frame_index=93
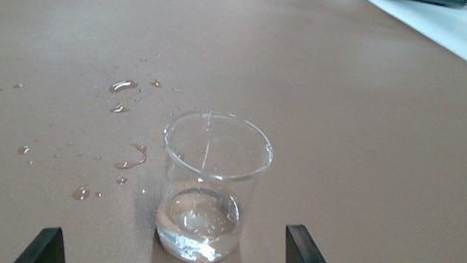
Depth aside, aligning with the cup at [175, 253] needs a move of 0.2 centimetres left and 2.3 centimetres down.
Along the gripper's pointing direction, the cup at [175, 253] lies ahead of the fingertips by 2.2 centimetres.
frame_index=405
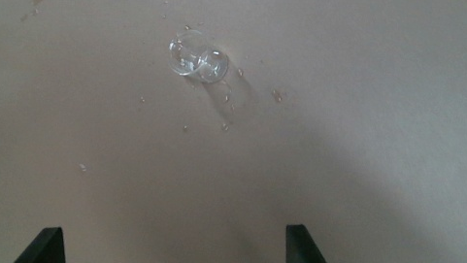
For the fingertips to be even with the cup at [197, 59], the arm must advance 31.3 centimetres.
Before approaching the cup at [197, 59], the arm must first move 0.9 centimetres right and 6.6 centimetres up.
